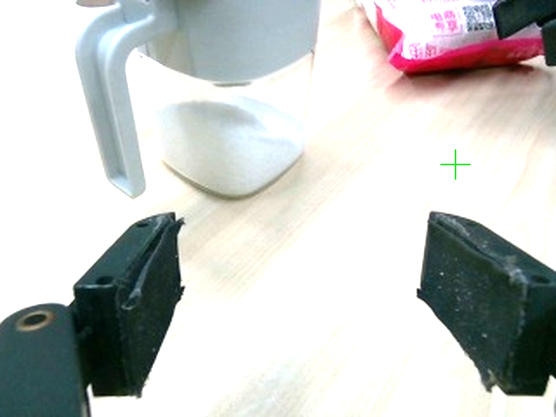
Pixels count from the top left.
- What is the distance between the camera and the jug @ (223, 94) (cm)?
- Depth: 16.0 cm.
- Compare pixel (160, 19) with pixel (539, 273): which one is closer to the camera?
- Pixel (539, 273) is nearer.
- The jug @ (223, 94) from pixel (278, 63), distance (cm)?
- About 2.7 cm apart.
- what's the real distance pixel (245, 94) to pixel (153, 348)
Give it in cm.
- I'd say 11.5 cm.
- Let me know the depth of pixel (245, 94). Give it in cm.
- About 16.2 cm from the camera.
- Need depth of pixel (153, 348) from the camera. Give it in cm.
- Approximately 7.8 cm.
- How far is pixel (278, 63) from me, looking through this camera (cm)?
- 15.4 cm.
